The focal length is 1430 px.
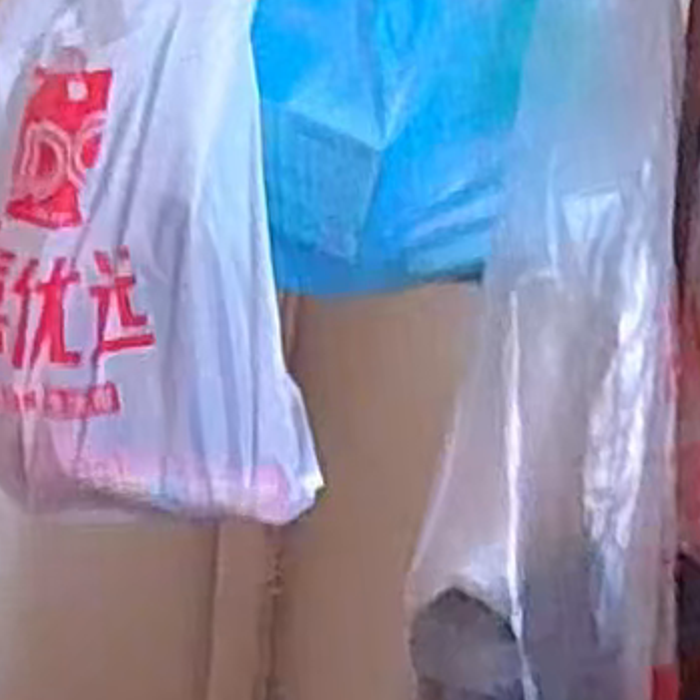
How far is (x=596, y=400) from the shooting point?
676 millimetres

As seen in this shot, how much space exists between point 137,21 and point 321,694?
1005 mm

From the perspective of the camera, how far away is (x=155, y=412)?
0.69m

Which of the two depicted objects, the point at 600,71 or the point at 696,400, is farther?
the point at 696,400

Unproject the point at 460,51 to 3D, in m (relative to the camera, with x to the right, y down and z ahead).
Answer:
(0.052, -0.143, 0.701)

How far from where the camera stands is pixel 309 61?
68.8cm

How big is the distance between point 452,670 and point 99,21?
1.140 feet

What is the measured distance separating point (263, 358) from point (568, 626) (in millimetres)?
188

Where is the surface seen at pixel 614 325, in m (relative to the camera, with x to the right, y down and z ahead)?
(0.123, -0.011, 0.682)

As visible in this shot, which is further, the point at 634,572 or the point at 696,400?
the point at 696,400

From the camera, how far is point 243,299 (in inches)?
26.63

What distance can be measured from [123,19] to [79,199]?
3.44 inches

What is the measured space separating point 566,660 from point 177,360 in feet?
0.75

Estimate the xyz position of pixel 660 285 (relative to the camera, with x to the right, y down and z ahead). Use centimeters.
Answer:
(14.9, -3.0, 70.4)

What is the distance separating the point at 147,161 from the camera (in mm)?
674

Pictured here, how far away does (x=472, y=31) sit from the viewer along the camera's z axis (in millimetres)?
709

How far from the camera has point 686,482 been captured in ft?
2.62

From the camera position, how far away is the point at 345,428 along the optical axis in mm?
1506

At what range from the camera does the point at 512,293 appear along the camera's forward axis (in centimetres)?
65.9

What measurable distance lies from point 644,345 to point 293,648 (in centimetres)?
92.3

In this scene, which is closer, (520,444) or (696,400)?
(520,444)
